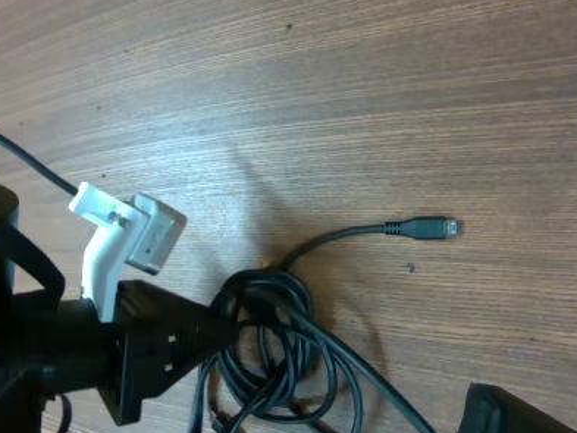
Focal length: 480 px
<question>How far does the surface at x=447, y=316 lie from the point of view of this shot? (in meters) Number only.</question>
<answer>0.308</answer>
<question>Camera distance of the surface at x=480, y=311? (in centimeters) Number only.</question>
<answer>30.0</answer>
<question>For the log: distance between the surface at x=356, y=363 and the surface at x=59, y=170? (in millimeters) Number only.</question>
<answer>353</answer>
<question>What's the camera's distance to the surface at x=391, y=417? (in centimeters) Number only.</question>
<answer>31.9</answer>
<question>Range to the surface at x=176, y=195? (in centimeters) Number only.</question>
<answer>40.7</answer>
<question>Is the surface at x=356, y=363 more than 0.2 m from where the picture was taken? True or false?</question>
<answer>true</answer>
